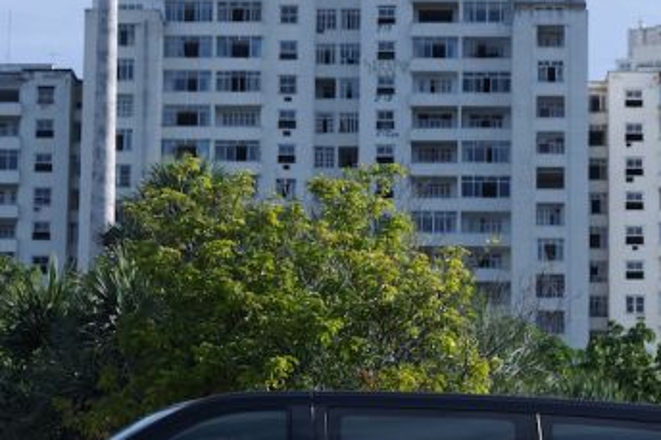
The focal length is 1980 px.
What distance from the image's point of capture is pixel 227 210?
1022 inches

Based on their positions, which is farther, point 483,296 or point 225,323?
point 483,296

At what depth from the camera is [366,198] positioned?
25599mm

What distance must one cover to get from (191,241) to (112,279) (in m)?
2.16

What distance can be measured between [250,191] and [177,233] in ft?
6.61

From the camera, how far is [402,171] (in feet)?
90.6

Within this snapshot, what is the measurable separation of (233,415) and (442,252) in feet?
52.4

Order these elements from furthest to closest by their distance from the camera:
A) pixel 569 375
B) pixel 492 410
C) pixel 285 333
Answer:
pixel 569 375
pixel 285 333
pixel 492 410

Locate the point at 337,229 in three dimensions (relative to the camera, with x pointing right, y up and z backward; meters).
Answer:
(0.09, -0.12, -25.29)

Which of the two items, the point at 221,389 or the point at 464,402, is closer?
the point at 464,402

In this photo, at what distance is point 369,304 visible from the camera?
79.9ft

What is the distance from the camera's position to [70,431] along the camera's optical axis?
27036mm

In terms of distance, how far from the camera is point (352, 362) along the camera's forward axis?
79.1ft

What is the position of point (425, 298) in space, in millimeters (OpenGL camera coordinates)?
(1179, -978, -24537)

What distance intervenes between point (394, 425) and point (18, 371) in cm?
1886

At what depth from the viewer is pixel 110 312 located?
27.4 metres

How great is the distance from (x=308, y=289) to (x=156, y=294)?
7.89 feet

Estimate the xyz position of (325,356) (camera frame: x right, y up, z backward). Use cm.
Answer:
(-6, -166, -2399)

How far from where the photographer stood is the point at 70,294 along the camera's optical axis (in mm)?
28851

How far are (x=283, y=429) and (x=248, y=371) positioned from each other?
1224 cm

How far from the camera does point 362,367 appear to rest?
79.3 ft

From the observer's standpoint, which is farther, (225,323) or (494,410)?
(225,323)

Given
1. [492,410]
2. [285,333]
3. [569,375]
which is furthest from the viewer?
[569,375]
